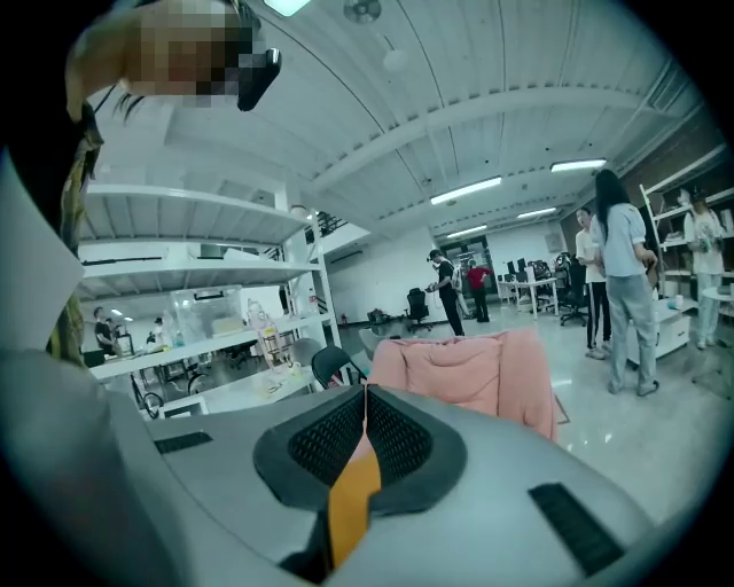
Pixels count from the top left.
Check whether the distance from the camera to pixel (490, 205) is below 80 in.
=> no
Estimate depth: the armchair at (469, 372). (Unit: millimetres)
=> 533 mm
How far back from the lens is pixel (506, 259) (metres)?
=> 4.795 m
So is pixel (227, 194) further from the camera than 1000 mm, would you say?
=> yes
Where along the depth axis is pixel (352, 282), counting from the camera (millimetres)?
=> 5640 mm
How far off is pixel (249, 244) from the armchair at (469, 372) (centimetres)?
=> 197.3 cm
